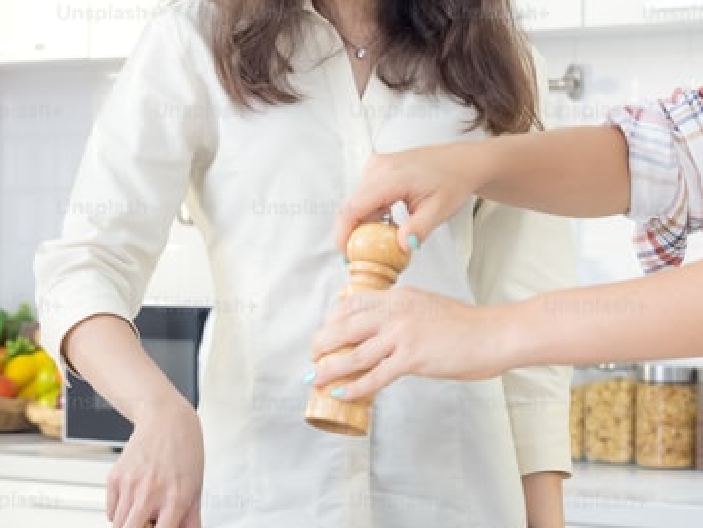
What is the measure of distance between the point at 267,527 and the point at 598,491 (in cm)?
139

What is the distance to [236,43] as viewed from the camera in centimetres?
165

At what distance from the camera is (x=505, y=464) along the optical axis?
168cm

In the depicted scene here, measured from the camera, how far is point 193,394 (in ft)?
11.1

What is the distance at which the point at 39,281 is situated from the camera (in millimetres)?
1608

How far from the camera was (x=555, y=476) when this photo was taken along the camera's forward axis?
5.73ft

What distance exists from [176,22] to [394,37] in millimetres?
213

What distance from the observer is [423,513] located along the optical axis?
1.64 metres

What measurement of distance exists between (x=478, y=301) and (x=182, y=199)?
1.01 feet

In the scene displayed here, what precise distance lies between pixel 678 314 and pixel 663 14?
6.59 ft

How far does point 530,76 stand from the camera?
180 centimetres

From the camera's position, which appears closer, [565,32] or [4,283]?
[565,32]

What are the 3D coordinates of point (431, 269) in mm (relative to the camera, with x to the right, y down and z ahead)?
(73, 5, 1645)

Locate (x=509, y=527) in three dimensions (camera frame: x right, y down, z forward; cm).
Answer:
(15, 24, 167)

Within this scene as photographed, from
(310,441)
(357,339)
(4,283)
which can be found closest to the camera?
(357,339)

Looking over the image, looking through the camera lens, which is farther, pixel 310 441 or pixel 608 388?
pixel 608 388

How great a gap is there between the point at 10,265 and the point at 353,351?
3255 millimetres

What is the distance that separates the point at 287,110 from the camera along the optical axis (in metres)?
1.67

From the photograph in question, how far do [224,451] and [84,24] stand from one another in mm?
2322

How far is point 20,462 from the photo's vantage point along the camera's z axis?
138 inches

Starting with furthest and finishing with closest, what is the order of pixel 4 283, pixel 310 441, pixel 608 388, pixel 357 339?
pixel 4 283, pixel 608 388, pixel 310 441, pixel 357 339

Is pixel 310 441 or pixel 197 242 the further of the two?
pixel 197 242

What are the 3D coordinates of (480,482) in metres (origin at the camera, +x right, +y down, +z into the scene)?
(0.12, 0.20, 1.66)
